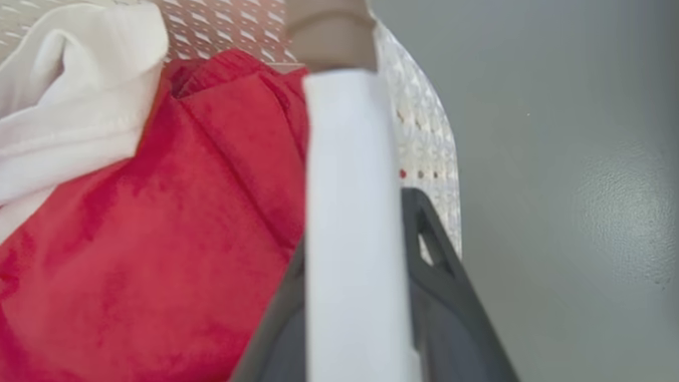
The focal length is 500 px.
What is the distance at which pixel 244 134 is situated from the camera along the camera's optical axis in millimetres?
167

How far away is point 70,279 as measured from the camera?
166mm

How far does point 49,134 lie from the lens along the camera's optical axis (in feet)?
0.527

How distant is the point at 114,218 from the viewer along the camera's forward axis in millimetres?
167

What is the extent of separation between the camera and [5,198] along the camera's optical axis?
0.168 meters

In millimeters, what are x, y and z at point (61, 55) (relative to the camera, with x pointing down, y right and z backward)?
(-45, -91, -160)

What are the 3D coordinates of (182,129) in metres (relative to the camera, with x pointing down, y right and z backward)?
(-0.021, -0.053, -0.167)

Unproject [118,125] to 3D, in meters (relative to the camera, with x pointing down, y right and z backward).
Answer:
(-0.021, -0.073, -0.162)

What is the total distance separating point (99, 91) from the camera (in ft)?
0.516

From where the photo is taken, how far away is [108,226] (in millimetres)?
166

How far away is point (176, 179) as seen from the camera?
0.539 ft

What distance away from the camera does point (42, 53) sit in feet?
0.523
